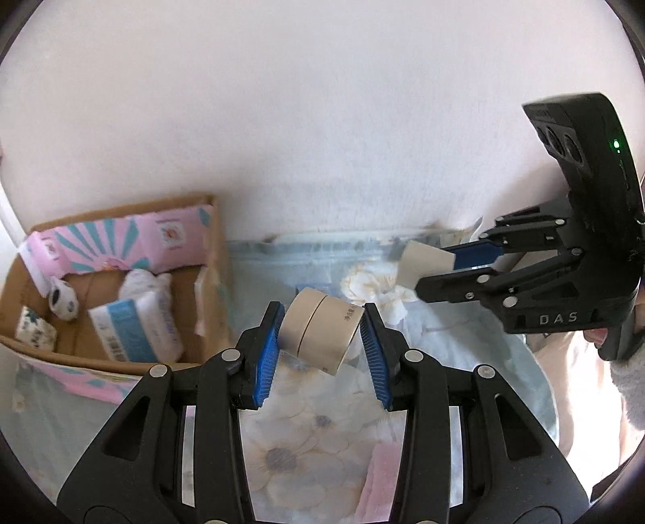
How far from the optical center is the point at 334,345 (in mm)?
100

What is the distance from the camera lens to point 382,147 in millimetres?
193

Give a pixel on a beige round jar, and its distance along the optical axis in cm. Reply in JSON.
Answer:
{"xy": [321, 329], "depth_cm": 10.2}

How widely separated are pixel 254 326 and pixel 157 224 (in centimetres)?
12.9

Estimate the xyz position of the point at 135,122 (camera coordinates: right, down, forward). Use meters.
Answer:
(-0.152, -0.113, 0.137)

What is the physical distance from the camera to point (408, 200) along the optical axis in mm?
236

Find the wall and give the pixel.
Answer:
(113, 134)

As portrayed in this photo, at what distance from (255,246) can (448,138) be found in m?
0.220

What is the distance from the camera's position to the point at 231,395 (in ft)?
0.214

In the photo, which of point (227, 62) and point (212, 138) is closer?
point (227, 62)

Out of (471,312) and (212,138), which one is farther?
(471,312)

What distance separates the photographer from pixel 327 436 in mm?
149

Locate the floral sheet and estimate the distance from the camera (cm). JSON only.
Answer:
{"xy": [315, 439], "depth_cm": 14.7}

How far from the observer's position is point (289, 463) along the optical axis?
5.16 inches

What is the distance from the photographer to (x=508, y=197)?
243mm

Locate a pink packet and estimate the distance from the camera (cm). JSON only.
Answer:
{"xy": [121, 242], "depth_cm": 18.7}

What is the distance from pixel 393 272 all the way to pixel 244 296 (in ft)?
0.529

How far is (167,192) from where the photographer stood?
18.9cm

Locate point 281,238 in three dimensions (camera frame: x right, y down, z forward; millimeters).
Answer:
(-40, -22, 249)

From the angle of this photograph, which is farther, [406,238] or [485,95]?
[406,238]

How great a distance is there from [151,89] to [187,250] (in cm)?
15.3
